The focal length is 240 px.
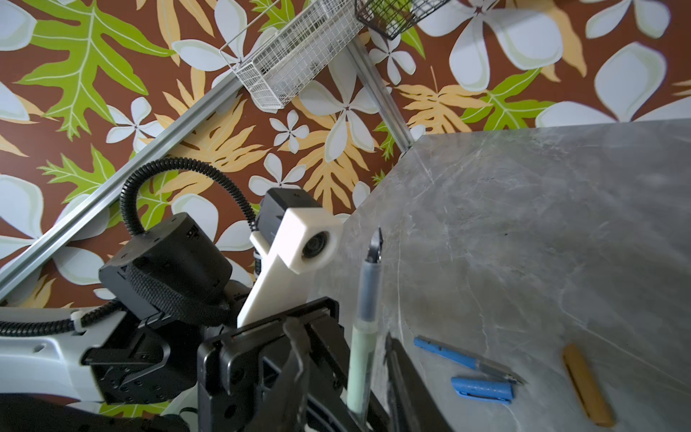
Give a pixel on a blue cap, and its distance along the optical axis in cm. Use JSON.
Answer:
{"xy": [481, 389], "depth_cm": 24.8}

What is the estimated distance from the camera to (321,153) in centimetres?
67.2

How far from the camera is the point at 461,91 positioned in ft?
1.710

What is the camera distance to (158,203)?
0.524 meters

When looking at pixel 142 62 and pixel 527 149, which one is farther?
pixel 142 62

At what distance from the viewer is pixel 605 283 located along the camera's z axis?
0.250 m

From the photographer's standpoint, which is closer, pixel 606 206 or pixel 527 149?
pixel 606 206

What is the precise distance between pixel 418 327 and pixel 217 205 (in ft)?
1.640

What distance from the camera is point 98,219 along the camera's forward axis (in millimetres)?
484

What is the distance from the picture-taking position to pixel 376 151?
752mm

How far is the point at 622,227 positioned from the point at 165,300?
1.471ft

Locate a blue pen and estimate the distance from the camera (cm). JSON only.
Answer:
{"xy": [463, 357], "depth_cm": 27.8}

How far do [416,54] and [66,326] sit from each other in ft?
2.140

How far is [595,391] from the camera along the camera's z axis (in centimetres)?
20.3

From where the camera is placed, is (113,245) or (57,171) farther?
(113,245)

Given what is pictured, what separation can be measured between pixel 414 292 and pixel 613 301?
0.216 m

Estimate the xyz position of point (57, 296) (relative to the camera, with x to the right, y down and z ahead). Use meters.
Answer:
(-0.569, 0.150, 0.480)

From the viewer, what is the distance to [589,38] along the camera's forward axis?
1.060 ft

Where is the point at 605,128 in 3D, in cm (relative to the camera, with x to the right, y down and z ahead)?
(39.1, -12.2, 36.5)
